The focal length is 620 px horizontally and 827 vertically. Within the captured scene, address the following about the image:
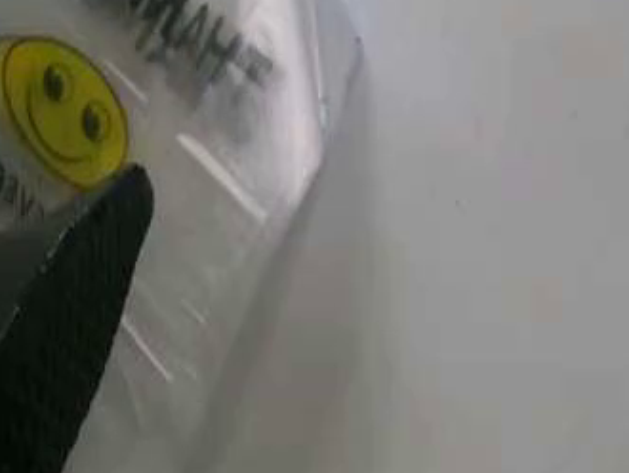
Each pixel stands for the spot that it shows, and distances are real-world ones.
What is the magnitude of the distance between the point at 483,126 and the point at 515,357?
13.0 cm

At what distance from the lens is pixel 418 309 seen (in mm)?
461

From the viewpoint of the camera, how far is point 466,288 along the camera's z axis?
1.496 feet

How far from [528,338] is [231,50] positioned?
264mm

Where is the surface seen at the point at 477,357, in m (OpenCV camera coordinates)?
(0.122, 0.067, 0.461)

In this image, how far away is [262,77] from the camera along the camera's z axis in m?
0.382

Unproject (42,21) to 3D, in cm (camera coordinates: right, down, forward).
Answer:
(-18.8, -11.2, 43.2)

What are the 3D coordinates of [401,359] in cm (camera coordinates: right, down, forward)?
(6.6, 6.8, 46.7)

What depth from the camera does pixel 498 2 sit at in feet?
1.415

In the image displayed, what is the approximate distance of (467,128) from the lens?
44.3 cm

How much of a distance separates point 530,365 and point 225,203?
24.3 centimetres

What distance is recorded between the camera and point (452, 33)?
1.433 ft

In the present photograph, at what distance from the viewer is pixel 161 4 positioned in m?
0.415

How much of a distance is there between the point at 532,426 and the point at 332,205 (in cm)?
19.3

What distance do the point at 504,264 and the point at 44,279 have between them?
15.88 inches

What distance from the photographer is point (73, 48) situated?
1.410 feet

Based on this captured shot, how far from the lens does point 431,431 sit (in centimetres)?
47.0

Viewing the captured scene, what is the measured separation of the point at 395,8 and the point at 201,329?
215 mm
